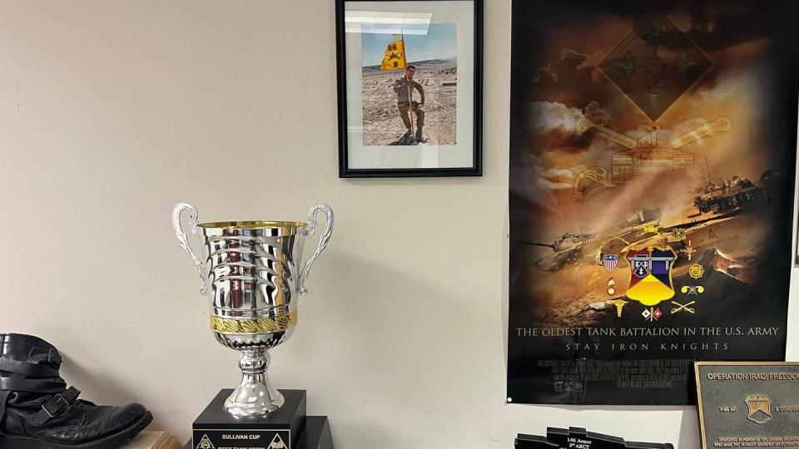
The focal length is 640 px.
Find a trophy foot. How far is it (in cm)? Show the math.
Location: (254, 387)
Opposite edges: (251, 416), (257, 349)
Size in the image = sqrt((257 - 251)**2 + (416 - 349)**2) = 67 px
Actual size ~ 13.0 cm
Depth = focal length * actual size / size in the image = 640 * 13.0 / 67 = 124.2 cm
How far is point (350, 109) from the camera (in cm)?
134.7
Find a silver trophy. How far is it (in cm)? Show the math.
Location: (252, 291)
Opposite edges: (252, 221), (254, 414)
Size in the image = sqrt((254 - 252)**2 + (414 - 221)**2) = 193 px
Actual size ~ 36.3 cm
Depth = focal length * actual size / size in the image = 640 * 36.3 / 193 = 120.4 cm
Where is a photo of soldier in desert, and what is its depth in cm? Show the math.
Location: (409, 87)
Opposite edges: (403, 145), (416, 33)
Size in the image = sqrt((416 - 403)**2 + (145 - 33)**2) = 113 px
Actual size ~ 23.5 cm
Depth = focal length * actual size / size in the image = 640 * 23.5 / 113 = 133.1 cm
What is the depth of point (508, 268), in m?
1.389
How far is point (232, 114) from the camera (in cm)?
135.1
